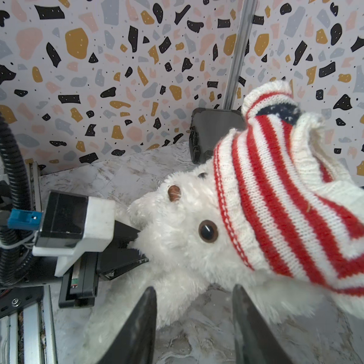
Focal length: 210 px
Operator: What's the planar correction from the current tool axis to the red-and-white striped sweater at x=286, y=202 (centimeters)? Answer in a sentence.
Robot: The gripper is lined up with the red-and-white striped sweater at x=286, y=202 once it moves 5.6 cm to the right and 2.2 cm up.
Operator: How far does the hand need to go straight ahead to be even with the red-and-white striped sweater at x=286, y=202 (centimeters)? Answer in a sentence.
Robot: The fingertips would come level with the red-and-white striped sweater at x=286, y=202 after a forward move of 4.1 cm.
